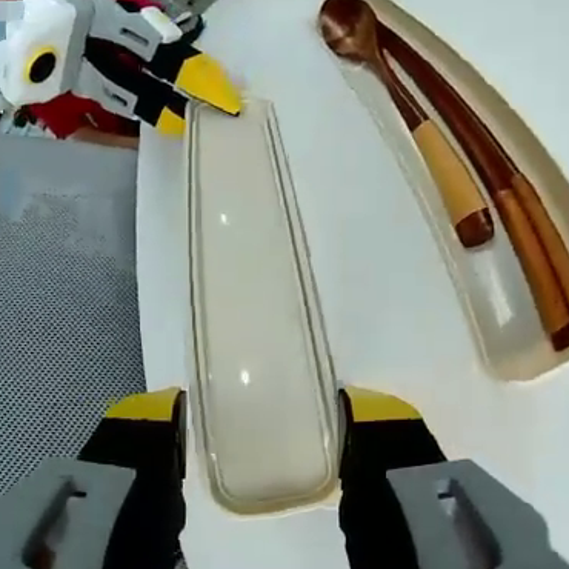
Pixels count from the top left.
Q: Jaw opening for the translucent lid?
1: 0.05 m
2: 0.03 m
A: 1
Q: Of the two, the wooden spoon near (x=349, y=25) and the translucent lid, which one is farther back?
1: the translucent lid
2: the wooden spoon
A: 2
